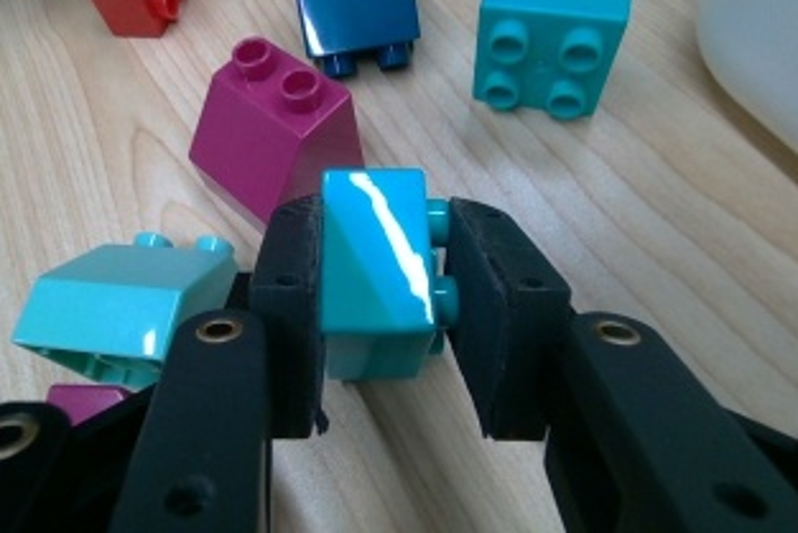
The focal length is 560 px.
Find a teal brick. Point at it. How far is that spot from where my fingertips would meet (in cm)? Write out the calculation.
Where the fingertips would meet: at (384, 259), depth ~ 11.2 cm
Teal brick: at (557, 1), depth ~ 12.2 cm
Forward = object depth - fingertip depth = 12.2 - 11.2 = 1.0 cm
Right of the fingertips ~ 3.9 cm
Down from the fingertips ~ -5.6 cm
Distance = sqrt(forward**2 + right**2 + down**2) = sqrt(1.0**2 + 3.9**2 + (-5.6)**2) = 6.9 cm
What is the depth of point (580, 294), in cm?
12.1
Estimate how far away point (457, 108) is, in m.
0.15
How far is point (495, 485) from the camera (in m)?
0.10
